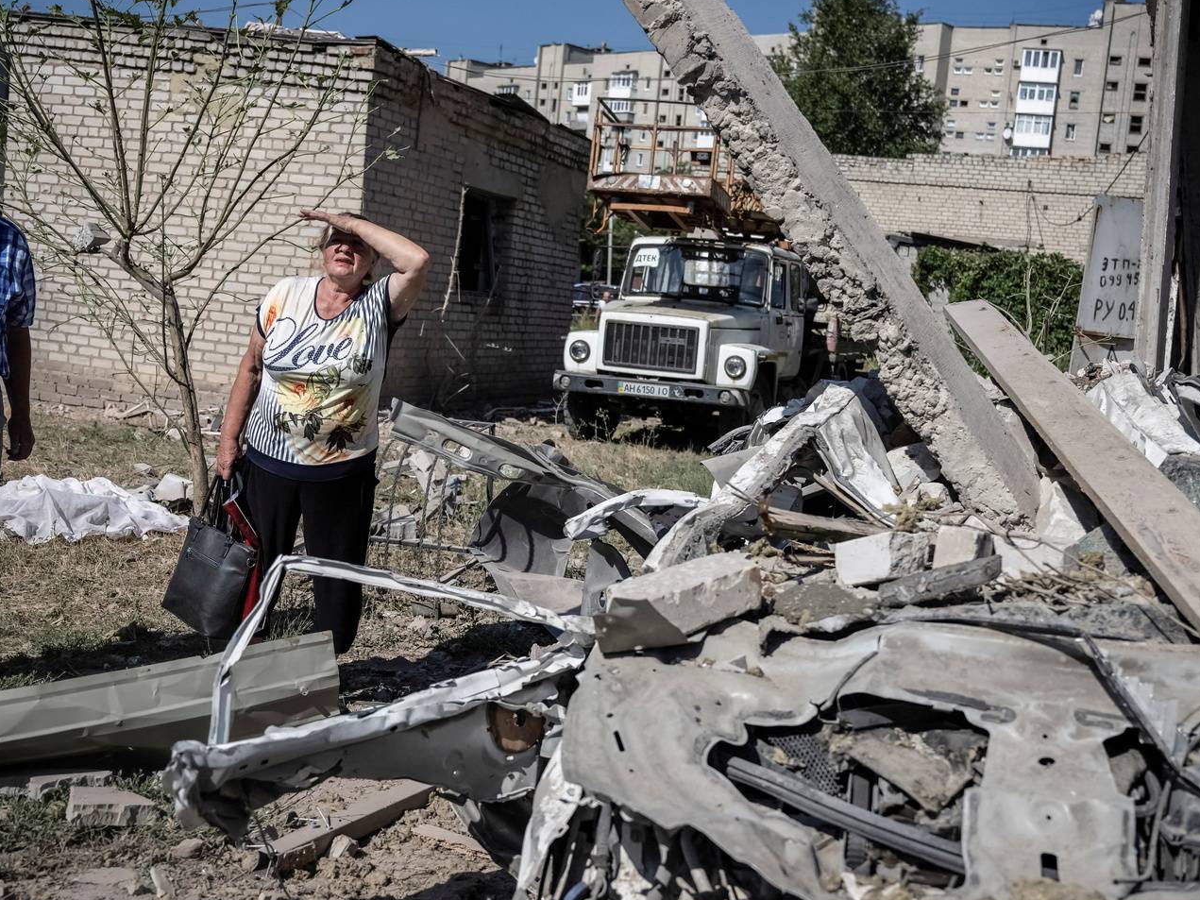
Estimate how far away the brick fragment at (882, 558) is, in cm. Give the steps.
Edge pixels: (835, 569), (931, 545)
Physical size ≈ 24.7 cm
Apparent size = √((931 - 835)² + (569 - 545)²) = 99 px
Focal length ≈ 1140 px
Depth = focal length × physical size / apparent size = 1140 × 24.7 / 99 = 284.4 cm
